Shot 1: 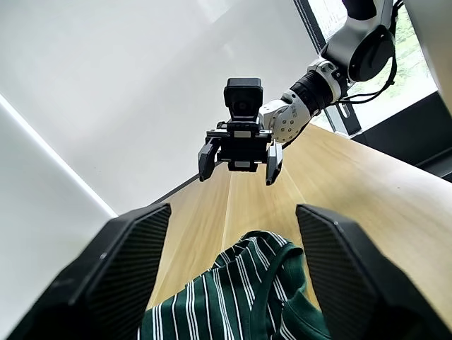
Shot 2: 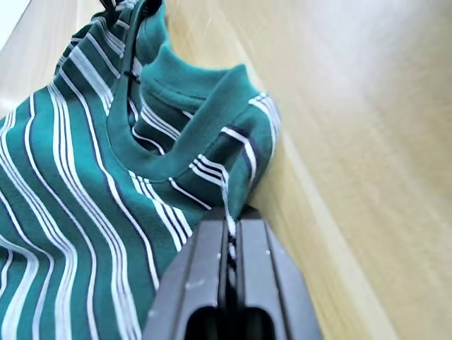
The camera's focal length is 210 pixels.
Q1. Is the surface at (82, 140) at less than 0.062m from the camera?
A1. no

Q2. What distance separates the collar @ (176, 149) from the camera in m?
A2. 0.106m

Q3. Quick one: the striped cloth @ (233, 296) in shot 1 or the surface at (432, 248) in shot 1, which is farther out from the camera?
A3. the striped cloth @ (233, 296) in shot 1

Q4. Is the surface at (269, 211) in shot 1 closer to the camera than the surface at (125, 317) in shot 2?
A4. no

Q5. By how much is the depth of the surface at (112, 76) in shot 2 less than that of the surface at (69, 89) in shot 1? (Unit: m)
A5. 0.685m

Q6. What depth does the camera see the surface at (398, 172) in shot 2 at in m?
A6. 0.072m

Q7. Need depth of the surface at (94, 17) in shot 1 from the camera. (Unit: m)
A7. 0.753m

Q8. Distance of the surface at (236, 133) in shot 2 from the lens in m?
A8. 0.089m

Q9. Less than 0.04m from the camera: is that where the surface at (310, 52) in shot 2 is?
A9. no

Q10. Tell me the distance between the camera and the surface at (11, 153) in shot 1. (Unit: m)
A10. 0.807m

